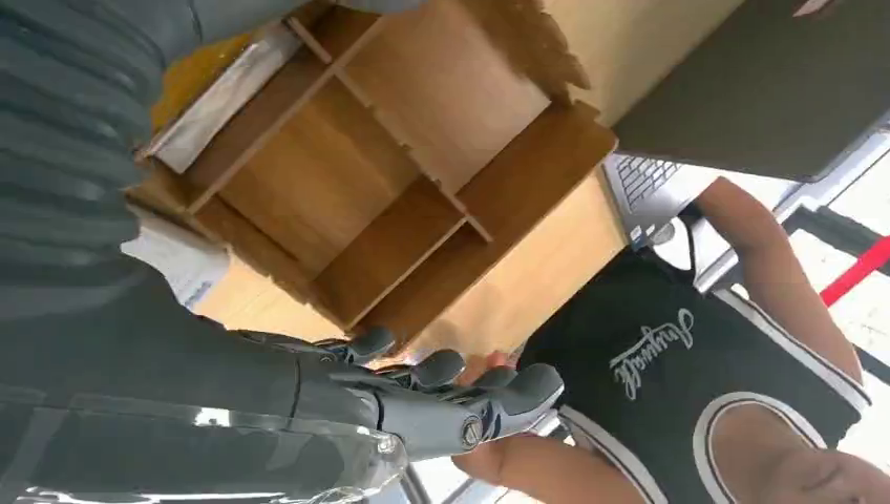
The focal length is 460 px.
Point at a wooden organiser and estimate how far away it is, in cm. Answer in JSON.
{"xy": [375, 219], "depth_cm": 29.3}
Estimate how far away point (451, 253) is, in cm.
28.4
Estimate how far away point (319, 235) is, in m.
0.29
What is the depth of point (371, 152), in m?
0.28
